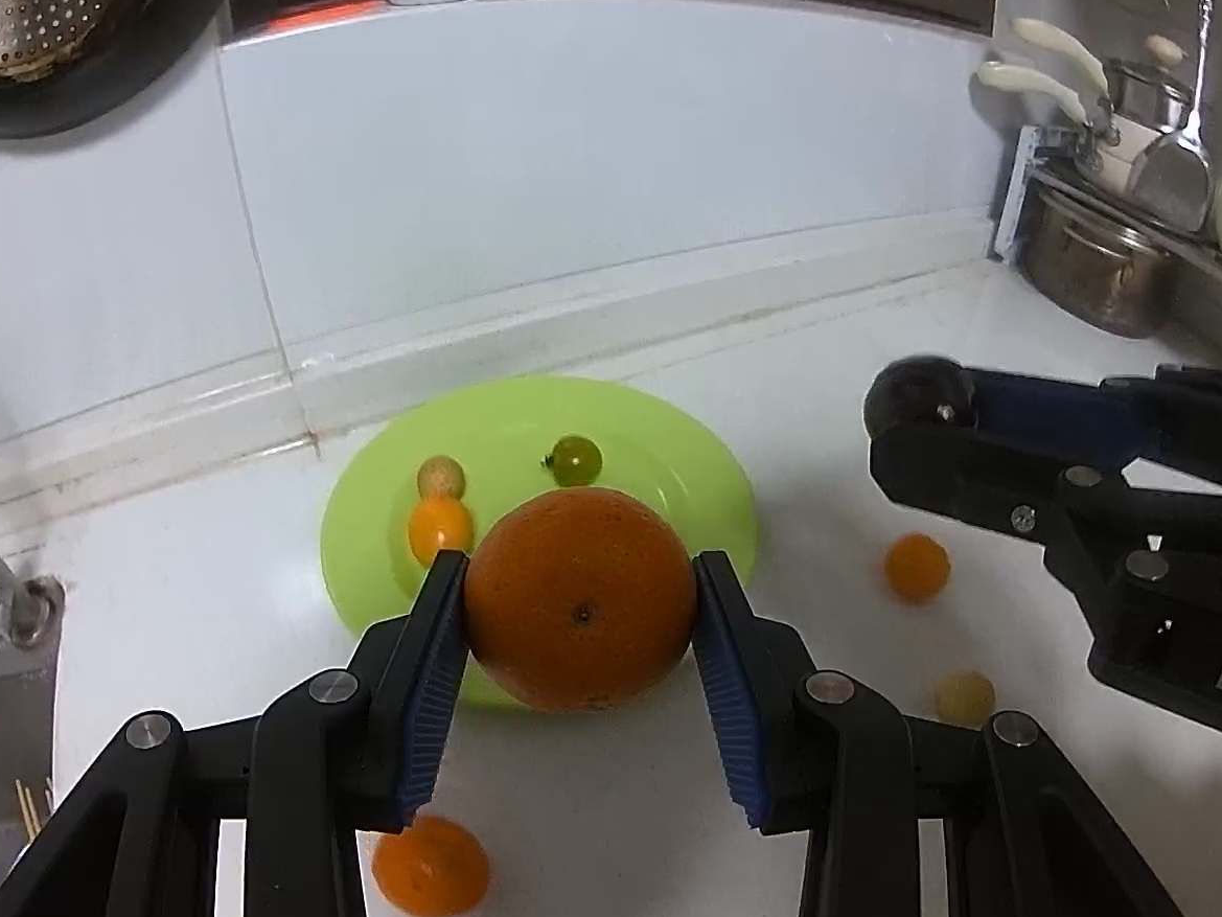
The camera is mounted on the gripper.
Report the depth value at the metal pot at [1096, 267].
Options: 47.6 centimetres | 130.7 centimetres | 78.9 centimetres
47.6 centimetres
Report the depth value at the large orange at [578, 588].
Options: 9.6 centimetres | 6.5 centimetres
9.6 centimetres
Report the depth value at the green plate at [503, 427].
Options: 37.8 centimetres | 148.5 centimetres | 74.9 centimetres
37.8 centimetres
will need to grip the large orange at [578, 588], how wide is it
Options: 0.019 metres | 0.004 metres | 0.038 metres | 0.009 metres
0.038 metres
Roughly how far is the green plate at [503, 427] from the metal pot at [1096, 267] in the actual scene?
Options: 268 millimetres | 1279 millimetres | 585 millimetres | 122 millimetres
585 millimetres
